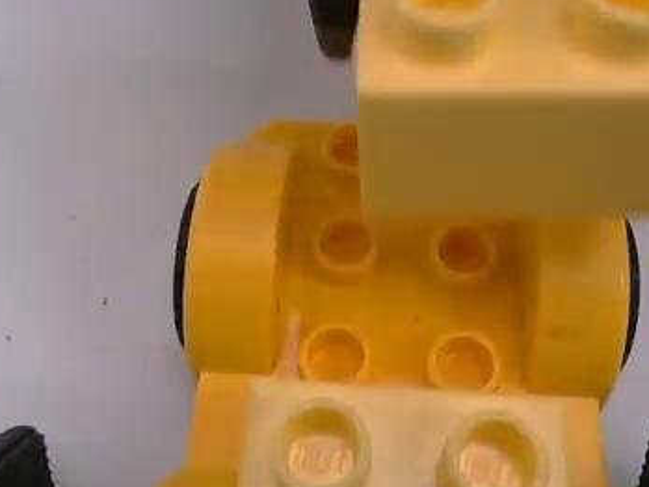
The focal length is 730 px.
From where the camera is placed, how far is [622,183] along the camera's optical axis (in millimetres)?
70

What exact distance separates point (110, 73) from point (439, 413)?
10.5cm

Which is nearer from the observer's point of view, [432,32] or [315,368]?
[432,32]

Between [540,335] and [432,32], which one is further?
[540,335]

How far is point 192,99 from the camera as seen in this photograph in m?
0.143

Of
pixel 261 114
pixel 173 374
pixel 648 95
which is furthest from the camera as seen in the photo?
pixel 261 114

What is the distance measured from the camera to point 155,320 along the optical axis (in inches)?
4.77

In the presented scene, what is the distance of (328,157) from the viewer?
4.22 inches

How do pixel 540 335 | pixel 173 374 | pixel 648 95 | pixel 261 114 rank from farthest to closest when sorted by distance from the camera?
pixel 261 114 → pixel 173 374 → pixel 540 335 → pixel 648 95

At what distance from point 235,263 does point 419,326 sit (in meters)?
0.026

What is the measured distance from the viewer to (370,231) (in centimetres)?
10.2

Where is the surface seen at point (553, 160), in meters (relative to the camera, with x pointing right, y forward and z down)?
(0.022, 0.068, -0.008)

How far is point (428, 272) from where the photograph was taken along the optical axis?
0.100m

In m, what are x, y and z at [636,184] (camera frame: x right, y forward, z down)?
(0.031, 0.070, -0.006)

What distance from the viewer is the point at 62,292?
4.88 inches

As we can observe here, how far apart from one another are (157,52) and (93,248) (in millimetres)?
46

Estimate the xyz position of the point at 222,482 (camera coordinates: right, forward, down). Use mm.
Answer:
(-11, 83, 27)

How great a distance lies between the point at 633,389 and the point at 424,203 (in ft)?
0.198

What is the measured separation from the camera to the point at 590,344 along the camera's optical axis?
0.289 feet

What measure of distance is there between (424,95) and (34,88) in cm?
10.8

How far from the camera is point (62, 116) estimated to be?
142 millimetres

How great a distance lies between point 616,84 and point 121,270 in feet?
0.295

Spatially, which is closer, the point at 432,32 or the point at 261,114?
the point at 432,32
